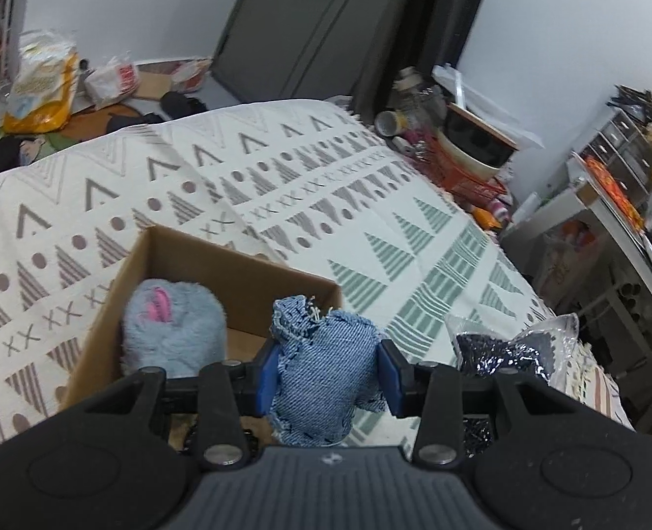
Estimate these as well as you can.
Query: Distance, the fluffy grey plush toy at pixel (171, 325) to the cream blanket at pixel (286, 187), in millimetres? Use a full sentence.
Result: The distance separating the fluffy grey plush toy at pixel (171, 325) and the cream blanket at pixel (286, 187) is roughly 288 millimetres.
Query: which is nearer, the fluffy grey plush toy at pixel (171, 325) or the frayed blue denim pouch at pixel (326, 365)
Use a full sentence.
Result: Comparing the fluffy grey plush toy at pixel (171, 325) with the frayed blue denim pouch at pixel (326, 365), the nearer to the camera is the frayed blue denim pouch.
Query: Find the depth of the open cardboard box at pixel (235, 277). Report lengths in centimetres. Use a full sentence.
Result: Looking through the camera, the open cardboard box at pixel (235, 277) is about 26.6 centimetres away.
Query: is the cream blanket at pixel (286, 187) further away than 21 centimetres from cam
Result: yes
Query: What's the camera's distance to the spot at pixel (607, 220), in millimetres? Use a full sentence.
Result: The camera is separated from the spot at pixel (607, 220) by 504 millimetres.
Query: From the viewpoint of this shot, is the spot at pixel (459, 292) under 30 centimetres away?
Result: no
